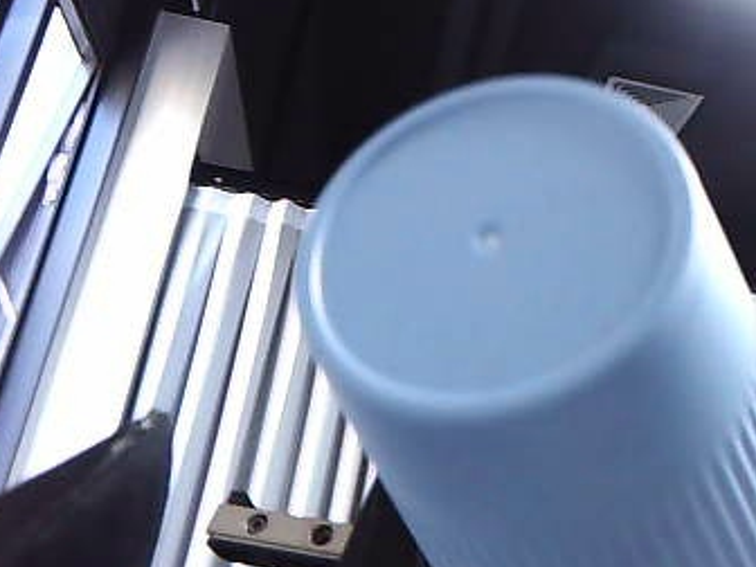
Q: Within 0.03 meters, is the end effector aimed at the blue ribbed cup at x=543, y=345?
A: Yes.
